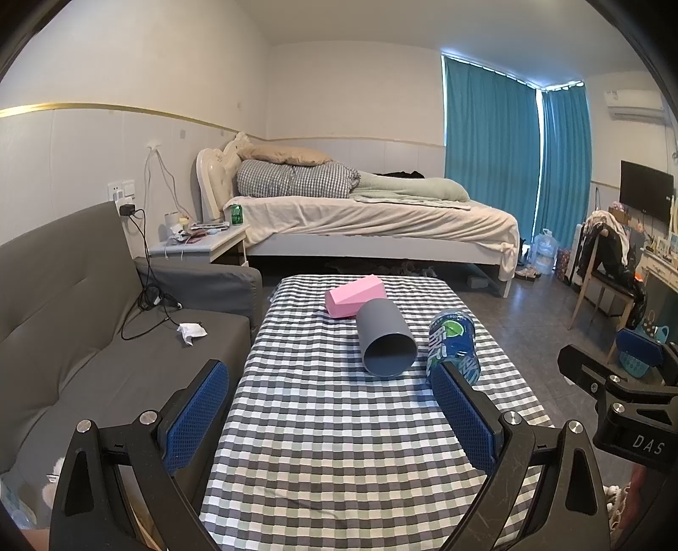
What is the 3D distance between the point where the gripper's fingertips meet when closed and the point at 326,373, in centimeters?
21.1

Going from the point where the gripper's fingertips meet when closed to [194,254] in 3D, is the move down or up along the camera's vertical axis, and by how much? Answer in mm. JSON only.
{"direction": "up", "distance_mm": 190}

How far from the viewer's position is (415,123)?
2434mm

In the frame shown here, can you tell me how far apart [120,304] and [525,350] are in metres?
1.842

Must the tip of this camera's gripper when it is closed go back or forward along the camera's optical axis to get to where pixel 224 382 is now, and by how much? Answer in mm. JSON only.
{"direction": "back", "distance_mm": 28}

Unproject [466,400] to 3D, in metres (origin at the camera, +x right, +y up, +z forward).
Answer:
(0.049, -0.039, 0.078)

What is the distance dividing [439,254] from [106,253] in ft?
5.564

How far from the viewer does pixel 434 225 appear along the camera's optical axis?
1.444m

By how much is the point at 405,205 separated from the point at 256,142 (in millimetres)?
1794

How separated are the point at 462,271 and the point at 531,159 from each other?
7.544 ft

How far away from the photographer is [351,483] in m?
0.188

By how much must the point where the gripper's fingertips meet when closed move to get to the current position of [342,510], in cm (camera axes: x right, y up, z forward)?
(1.1, -15.2, 3.2)

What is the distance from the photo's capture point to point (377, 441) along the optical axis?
233 millimetres

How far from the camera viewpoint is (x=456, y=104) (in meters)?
2.268

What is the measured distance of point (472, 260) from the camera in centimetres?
150.2

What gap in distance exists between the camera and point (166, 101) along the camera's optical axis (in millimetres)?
922

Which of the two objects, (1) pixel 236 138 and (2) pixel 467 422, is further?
(1) pixel 236 138

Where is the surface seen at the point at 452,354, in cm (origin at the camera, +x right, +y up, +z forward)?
(13.9, -7.2, 26.4)

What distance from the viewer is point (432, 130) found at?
2.453 meters

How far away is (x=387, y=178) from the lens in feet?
6.238

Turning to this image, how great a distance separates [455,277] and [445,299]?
1567 millimetres

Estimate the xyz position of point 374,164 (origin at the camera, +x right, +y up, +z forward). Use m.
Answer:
(0.512, 1.412, 2.661)

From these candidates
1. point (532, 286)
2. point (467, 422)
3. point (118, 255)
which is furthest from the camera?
point (532, 286)

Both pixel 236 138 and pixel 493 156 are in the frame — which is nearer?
pixel 236 138

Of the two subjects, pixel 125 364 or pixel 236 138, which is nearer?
pixel 125 364

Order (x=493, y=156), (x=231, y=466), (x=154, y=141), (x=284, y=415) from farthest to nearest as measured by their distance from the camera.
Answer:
1. (x=493, y=156)
2. (x=154, y=141)
3. (x=284, y=415)
4. (x=231, y=466)

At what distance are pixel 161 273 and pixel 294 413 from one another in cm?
84.3
